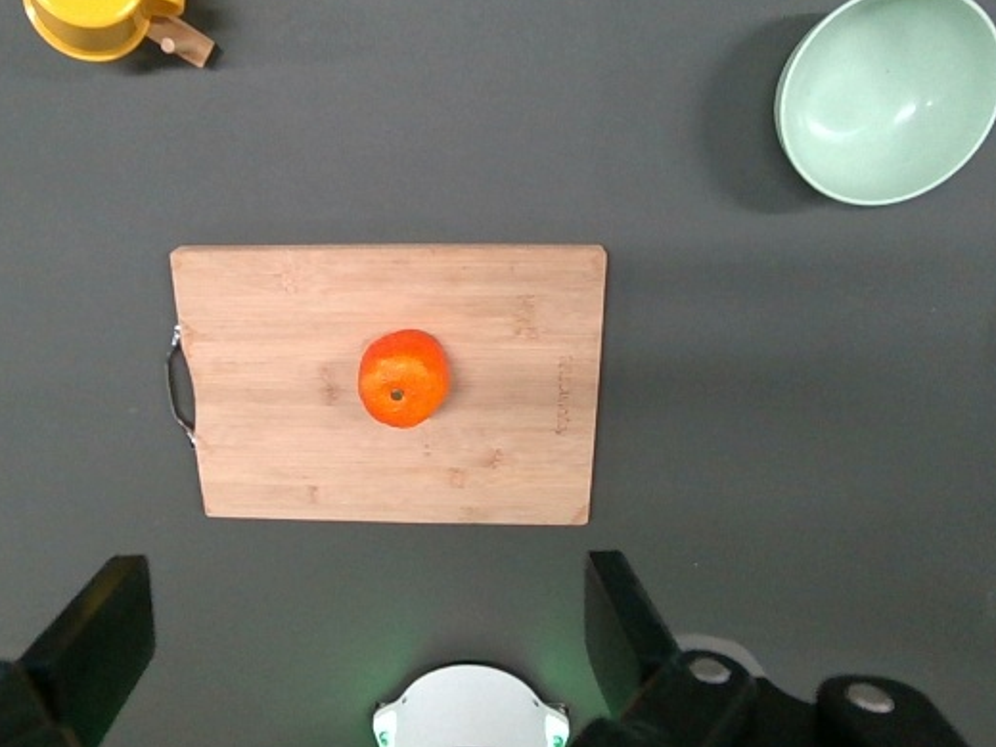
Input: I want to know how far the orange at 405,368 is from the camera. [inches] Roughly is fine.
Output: Somewhere near 21 in.
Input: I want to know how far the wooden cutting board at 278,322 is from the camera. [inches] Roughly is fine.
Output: Somewhere near 23 in.
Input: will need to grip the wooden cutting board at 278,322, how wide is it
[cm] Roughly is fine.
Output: Something like 32 cm.
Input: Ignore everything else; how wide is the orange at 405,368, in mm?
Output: roughly 66 mm
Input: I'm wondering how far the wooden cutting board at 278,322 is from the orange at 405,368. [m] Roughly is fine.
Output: It's about 0.12 m.
